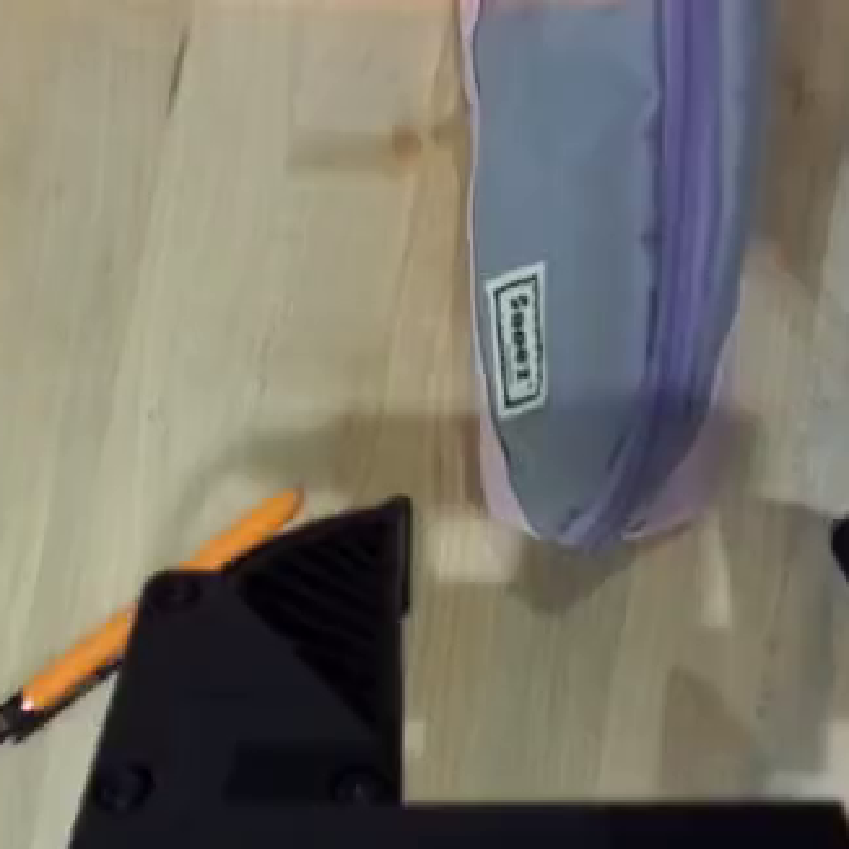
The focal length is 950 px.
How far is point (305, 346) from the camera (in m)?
0.323
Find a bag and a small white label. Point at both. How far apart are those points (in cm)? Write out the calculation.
Bag: at (611, 81), depth ≈ 23.4 cm
Small white label: at (517, 286), depth ≈ 25.9 cm
Difference in the image plane ≈ 5.0 cm
Depth difference = 25.9 − 23.4 = 2.5 cm
Straight-line distance = √(difference in the image plane² + depth difference²) = √(5.0² + 2.5²) = 5.6 cm
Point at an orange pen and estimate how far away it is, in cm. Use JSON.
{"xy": [81, 671], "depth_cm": 31.5}
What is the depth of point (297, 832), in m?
0.094
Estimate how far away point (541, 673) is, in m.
0.308
